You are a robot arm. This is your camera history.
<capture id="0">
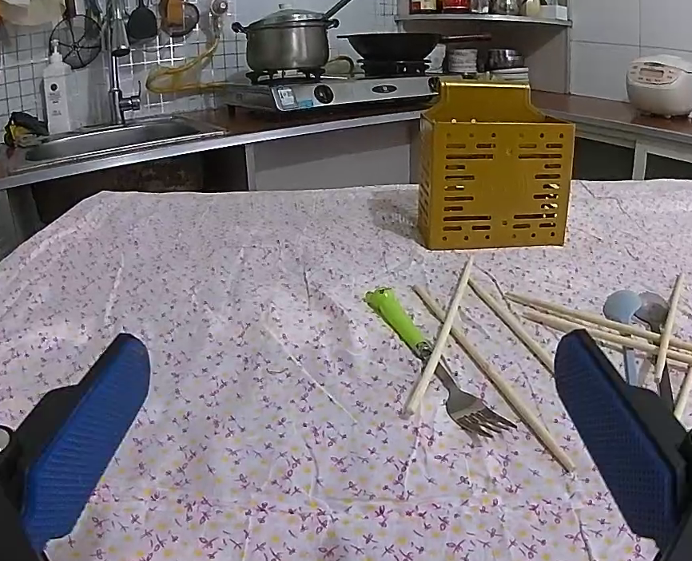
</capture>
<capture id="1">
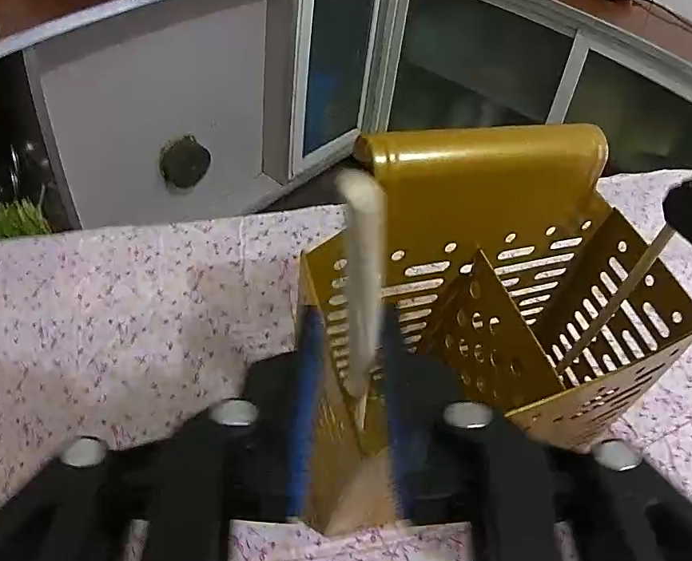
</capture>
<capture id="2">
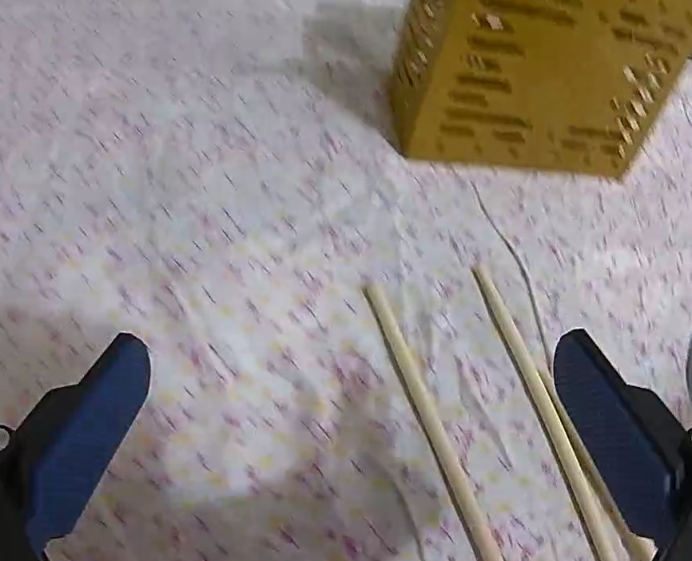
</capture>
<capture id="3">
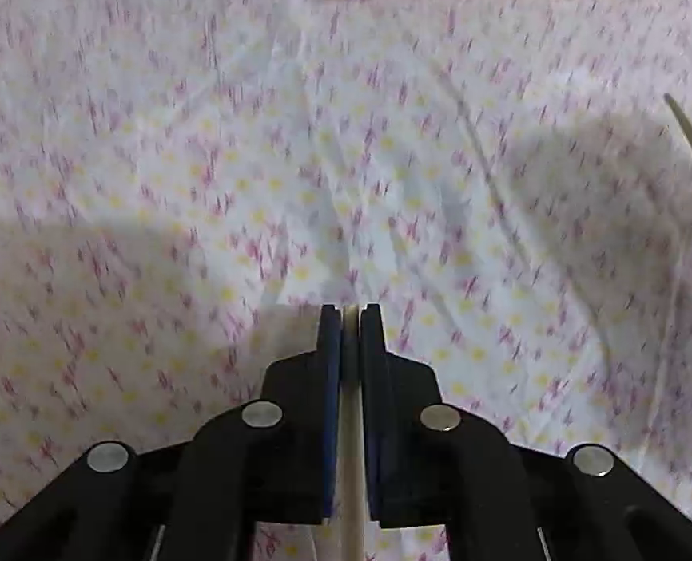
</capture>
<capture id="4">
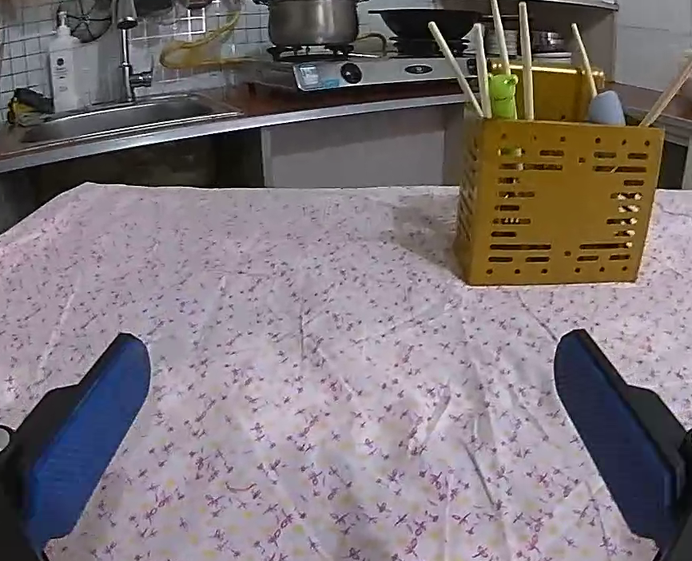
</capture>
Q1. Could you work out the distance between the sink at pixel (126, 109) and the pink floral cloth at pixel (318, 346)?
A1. 1.027 metres

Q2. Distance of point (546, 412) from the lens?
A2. 0.248 metres

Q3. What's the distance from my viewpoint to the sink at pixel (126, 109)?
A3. 1.070 metres

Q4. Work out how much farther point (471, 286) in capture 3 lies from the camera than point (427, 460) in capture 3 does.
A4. 0.080 metres

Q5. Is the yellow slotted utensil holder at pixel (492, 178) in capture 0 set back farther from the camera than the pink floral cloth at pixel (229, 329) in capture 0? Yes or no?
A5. Yes

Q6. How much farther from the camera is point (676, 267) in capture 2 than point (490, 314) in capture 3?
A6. 0.079 metres

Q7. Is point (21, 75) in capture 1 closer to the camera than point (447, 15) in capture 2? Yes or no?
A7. No

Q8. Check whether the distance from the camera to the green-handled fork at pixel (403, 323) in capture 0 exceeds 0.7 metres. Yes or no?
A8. No

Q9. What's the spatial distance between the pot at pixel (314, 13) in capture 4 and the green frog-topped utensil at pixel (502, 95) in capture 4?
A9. 0.972 metres

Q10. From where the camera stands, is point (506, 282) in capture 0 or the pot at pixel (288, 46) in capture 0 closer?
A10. Point (506, 282) in capture 0

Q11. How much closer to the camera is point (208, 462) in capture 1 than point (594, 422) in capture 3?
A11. 0.076 metres

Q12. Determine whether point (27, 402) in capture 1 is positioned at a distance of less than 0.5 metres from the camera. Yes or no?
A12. Yes

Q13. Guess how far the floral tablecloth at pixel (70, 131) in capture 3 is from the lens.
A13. 0.164 metres

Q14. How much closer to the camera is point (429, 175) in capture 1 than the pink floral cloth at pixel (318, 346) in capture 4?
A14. 0.150 metres

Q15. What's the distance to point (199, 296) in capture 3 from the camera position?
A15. 0.151 metres

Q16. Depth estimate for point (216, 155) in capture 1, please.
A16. 1.124 metres

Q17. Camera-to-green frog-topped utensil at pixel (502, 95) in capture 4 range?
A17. 0.292 metres

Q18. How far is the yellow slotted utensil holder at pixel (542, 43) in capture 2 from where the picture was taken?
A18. 0.197 metres

